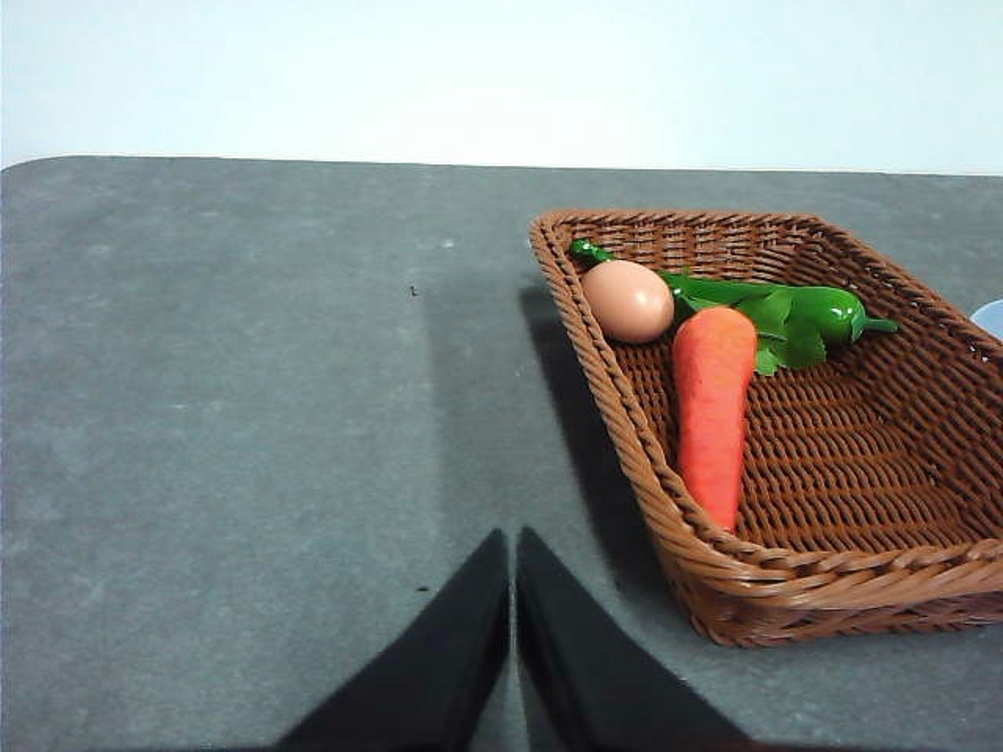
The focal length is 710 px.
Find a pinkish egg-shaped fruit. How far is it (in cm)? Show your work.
Pixel: (630, 300)
Endpoints: (611, 261), (651, 341)
Span in the image = sqrt((651 - 611)^2 + (341 - 261)^2) = 89 px
Actual span ≈ 5.1 cm
Depth = focal length * actual span / span in the image = 710 * 5.1 / 89 = 40.7 cm
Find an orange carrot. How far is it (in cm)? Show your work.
Pixel: (716, 406)
Endpoints: (679, 414), (744, 420)
Span in the image = sqrt((744 - 679)^2 + (420 - 414)^2) = 65 px
Actual span ≈ 2.8 cm
Depth = focal length * actual span / span in the image = 710 * 2.8 / 65 = 30.6 cm
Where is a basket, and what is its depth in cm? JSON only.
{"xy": [878, 517], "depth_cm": 30.0}
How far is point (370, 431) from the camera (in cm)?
34.9
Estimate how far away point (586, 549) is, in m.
0.292
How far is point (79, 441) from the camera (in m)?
0.331
